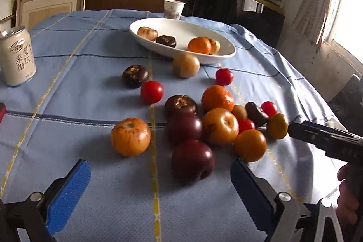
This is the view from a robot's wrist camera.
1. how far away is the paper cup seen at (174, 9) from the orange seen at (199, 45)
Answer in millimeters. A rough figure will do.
286
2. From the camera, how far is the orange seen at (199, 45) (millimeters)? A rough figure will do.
314
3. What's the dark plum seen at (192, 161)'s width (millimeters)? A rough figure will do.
39
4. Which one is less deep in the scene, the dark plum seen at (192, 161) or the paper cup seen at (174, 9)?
dark plum
